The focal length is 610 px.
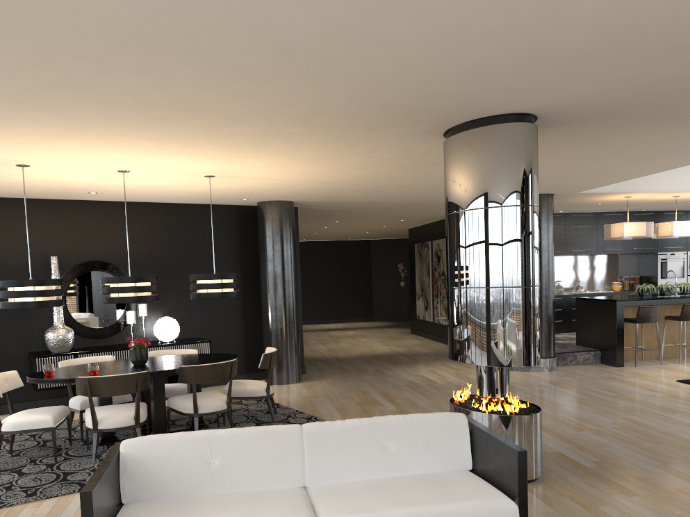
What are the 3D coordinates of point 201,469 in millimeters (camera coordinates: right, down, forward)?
(-762, 1114, 3163)

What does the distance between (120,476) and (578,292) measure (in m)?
11.7

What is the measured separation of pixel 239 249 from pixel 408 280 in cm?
1152

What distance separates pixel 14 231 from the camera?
25.8 feet

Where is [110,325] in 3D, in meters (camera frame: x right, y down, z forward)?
(-3.22, 0.92, 8.39)

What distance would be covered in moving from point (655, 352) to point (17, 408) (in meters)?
9.85

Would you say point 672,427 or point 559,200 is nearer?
point 672,427

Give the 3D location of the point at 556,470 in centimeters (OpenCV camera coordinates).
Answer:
(169, 169, 475)

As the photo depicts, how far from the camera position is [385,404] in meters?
7.46

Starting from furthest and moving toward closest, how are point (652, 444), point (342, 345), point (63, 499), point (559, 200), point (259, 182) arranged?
point (342, 345) > point (559, 200) > point (259, 182) > point (652, 444) > point (63, 499)

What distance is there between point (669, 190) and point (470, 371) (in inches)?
167

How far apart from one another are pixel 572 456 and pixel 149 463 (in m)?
3.61

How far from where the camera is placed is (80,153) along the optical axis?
540 centimetres

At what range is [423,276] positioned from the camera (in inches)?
583

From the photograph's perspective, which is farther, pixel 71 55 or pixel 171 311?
pixel 171 311

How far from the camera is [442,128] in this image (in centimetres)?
494

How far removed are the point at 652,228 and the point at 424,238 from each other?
5.69m

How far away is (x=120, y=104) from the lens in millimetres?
3966

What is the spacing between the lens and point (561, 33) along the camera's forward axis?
3.04 m

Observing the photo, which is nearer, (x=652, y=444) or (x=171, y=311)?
(x=652, y=444)

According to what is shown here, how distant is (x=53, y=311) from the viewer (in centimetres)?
769

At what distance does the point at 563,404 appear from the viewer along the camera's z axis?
7105 mm

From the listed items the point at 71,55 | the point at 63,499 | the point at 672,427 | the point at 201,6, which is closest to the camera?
the point at 201,6
